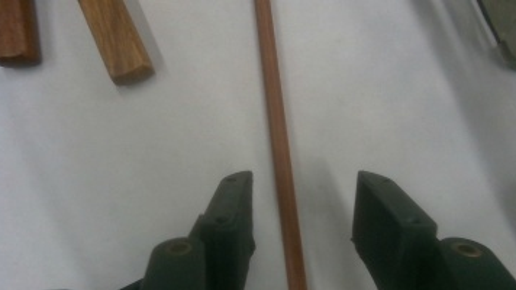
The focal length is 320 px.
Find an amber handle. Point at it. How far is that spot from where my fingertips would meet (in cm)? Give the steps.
Where the fingertips would meet: pixel (301, 192), depth ≈ 11.2 cm
Amber handle: pixel (122, 50), depth ≈ 11.8 cm
Ahead = object depth - fingertip depth = 11.8 - 11.2 = 0.6 cm
Right of the fingertips ≈ -6.7 cm
Down from the fingertips ≈ -5.3 cm
Straight-line distance = √(ahead² + right² + down²) = √(0.6² + (-6.7)² + (-5.3)²) = 8.6 cm
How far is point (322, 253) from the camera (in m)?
0.127
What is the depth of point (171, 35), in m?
0.128
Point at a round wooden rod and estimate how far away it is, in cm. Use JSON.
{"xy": [284, 177], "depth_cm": 12.7}
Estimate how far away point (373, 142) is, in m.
0.127
